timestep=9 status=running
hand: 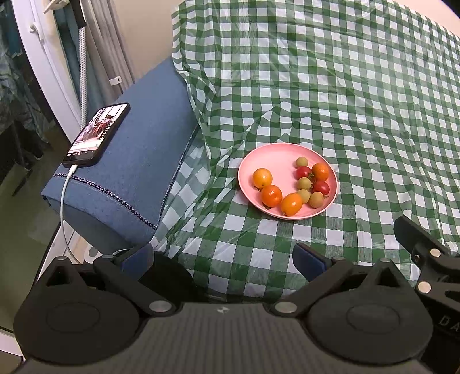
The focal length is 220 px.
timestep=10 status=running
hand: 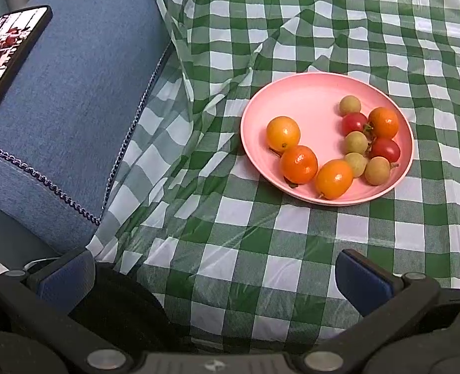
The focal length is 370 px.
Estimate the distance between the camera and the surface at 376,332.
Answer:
Looks like 7.0 centimetres.
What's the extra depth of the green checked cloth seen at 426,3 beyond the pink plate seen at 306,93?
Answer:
Around 7.6 centimetres deeper.
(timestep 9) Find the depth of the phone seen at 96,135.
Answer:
Somewhere near 29.3 centimetres.
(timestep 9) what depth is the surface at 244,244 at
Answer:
It's roughly 34.6 centimetres from the lens.
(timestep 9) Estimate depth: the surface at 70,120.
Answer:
The depth is 82.2 centimetres.
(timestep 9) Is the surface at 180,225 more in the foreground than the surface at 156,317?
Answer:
No.
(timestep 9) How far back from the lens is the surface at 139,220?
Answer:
It's 28.5 centimetres away.
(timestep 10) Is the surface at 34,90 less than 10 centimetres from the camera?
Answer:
No.
